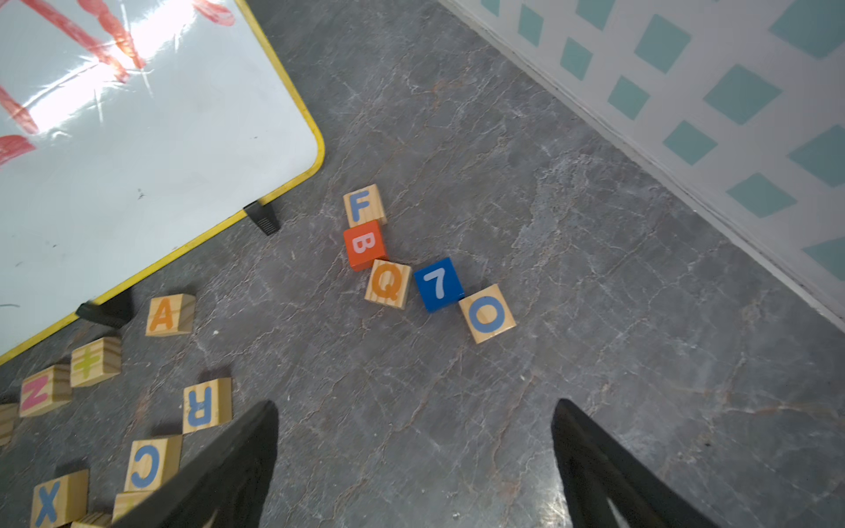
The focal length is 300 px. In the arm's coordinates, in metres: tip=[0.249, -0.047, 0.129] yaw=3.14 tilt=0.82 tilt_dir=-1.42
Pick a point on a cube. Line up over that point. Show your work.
Cube: at (441, 290)
Where the gripper would land: (445, 394)
Offset right in the image ≈ 0.000 m
Offset up in the image ≈ 0.067 m
Image right, in the arm's axes = (cos(yaw), sin(yaw)) = (cos(3.14), sin(3.14)) = (-1.000, 0.002)
Image up, in the arm's axes = (-sin(yaw), cos(yaw)) = (-0.002, -1.000)
Move = offset right × image right + offset up × image up = 0.000 × (-1.000, 0.002) + 0.067 × (-0.002, -1.000) = (0.000, -0.067) m
Target = tip + move = (0.249, -0.047) + (0.000, -0.067) = (0.249, -0.114) m
Length of the move = √(0.000² + (-0.067)²) = 0.067 m
Lined up already (within 0.02 m)? 0.067 ≥ 0.02, so no
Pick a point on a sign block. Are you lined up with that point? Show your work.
Sign block: at (95, 360)
Where the gripper would land: (445, 394)
Offset right in the image ≈ -0.289 m
Offset up in the image ≈ 0.020 m
Image right, in the arm's axes = (cos(yaw), sin(yaw)) = (cos(3.14), sin(3.14)) = (-1.000, 0.002)
Image up, in the arm's axes = (-sin(yaw), cos(yaw)) = (-0.002, -1.000)
Move = offset right × image right + offset up × image up = -0.289 × (-1.000, 0.002) + 0.020 × (-0.002, -1.000) = (0.289, -0.021) m
Target = tip + move = (0.249, -0.047) + (0.289, -0.021) = (0.538, -0.068) m
Length of the move = √(0.289² + (-0.021)²) = 0.290 m
Lined up (within 0.02 m)? 0.290 ≥ 0.02, so no
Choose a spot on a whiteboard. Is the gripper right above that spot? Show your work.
Whiteboard: at (156, 122)
Where the gripper would land: (445, 394)
Offset right in the image ≈ -0.196 m
Offset up in the image ≈ 0.170 m
Image right, in the arm's axes = (cos(yaw), sin(yaw)) = (cos(3.14), sin(3.14)) = (-1.000, 0.002)
Image up, in the arm's axes = (-sin(yaw), cos(yaw)) = (-0.002, -1.000)
Move = offset right × image right + offset up × image up = -0.196 × (-1.000, 0.002) + 0.170 × (-0.002, -1.000) = (0.196, -0.170) m
Target = tip + move = (0.249, -0.047) + (0.196, -0.170) = (0.445, -0.217) m
Length of the move = √(0.196² + (-0.170)²) = 0.259 m
Lined up (within 0.02 m)? 0.259 ≥ 0.02, so no
